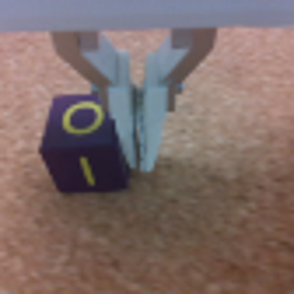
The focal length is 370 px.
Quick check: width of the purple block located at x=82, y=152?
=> approximately 3 centimeters
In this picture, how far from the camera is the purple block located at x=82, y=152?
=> approximately 17 centimeters
